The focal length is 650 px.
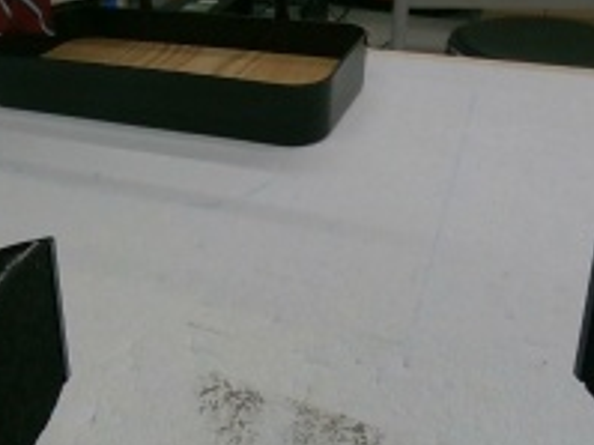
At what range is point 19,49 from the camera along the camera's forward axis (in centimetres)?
37.2

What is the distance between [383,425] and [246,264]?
81 mm

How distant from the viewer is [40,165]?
28.9 cm

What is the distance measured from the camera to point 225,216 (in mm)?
253

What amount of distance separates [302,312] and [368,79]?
0.666 ft

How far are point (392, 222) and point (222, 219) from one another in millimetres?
65

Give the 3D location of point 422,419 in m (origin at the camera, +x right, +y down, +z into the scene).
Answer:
(0.032, 0.051, 0.169)

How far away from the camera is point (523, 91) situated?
1.163ft

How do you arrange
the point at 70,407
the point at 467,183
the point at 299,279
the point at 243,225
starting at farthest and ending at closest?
the point at 467,183 → the point at 243,225 → the point at 299,279 → the point at 70,407

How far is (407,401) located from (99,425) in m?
0.08

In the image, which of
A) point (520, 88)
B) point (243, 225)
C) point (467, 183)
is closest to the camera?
point (243, 225)

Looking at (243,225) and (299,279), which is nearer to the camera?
(299,279)

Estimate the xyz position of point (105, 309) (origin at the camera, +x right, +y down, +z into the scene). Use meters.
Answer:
(-0.062, 0.028, 0.205)

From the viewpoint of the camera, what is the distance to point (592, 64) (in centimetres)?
104.2

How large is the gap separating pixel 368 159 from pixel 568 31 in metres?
1.05

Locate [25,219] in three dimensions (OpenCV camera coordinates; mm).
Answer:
(-109, -1, 251)

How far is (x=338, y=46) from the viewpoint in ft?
1.21

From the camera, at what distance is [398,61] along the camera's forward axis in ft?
1.30

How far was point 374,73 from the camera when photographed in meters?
0.38

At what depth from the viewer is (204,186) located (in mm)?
272

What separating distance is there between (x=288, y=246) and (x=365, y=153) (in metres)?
0.08

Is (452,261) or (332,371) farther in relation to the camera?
(452,261)

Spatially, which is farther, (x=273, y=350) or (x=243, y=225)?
(x=243, y=225)
